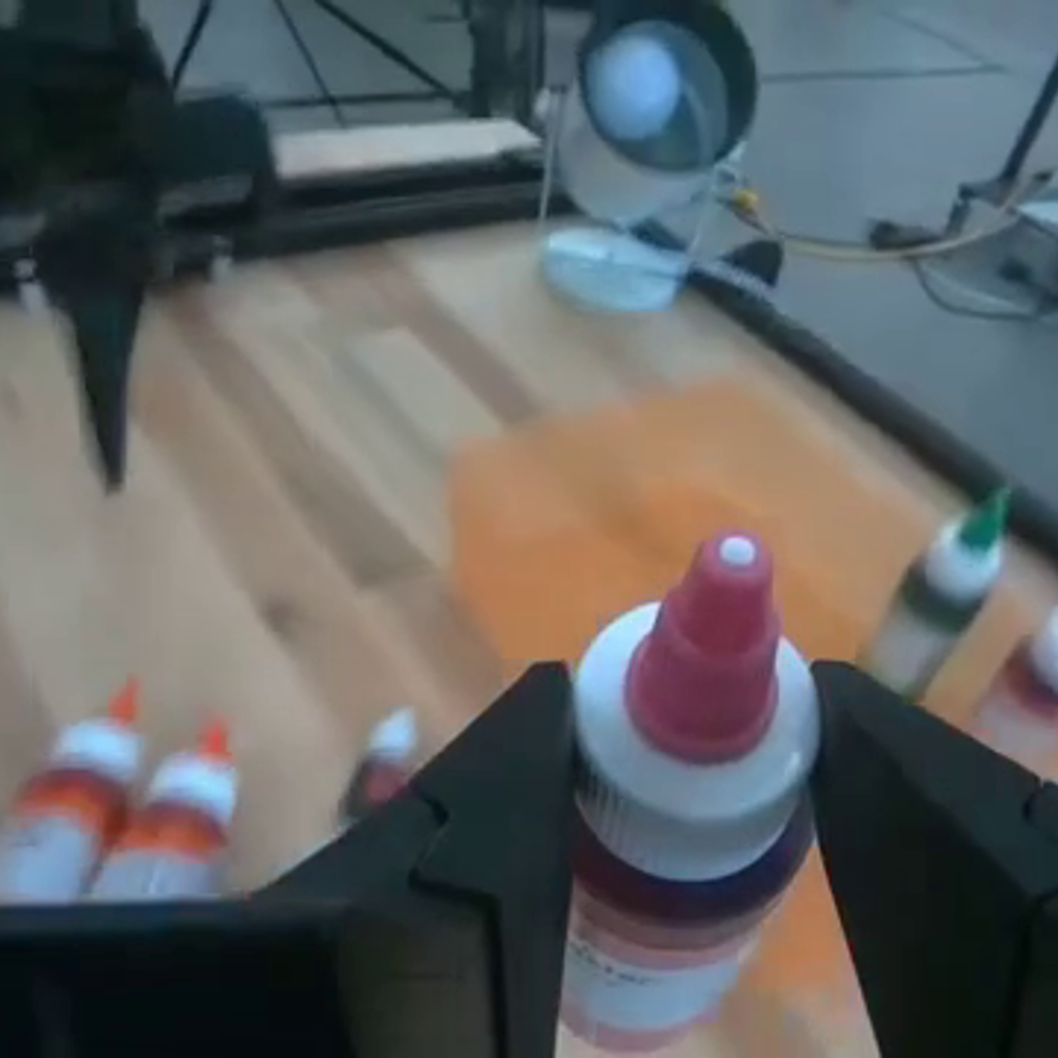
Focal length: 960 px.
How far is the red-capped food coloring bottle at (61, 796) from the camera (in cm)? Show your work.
True size: about 3.2 cm
Opposite edges: (31, 778), (116, 831)
Size in pixels = sqrt((116 - 31)^2 + (831 - 778)^2) = 100 px
Depth = focal length * true size / size in pixels = 960 * 3.2 / 100 = 30.7 cm
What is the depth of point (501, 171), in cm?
76.4
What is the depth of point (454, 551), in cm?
46.3
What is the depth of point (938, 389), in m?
2.439
